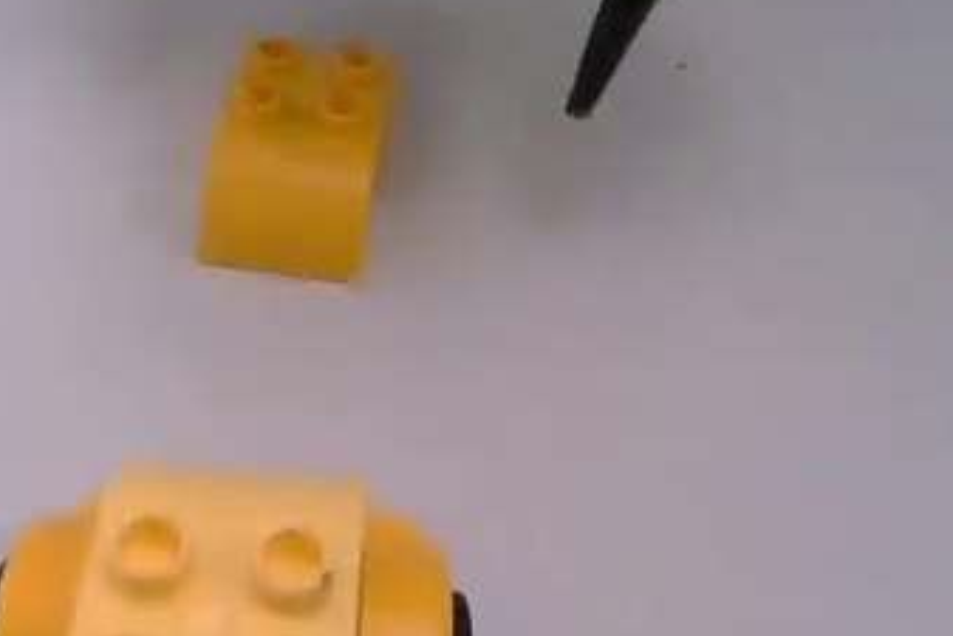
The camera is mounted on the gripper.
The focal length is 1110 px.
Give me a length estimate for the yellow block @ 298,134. 2 inches
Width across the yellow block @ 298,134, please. 1 inch
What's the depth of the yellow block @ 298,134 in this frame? 8 inches
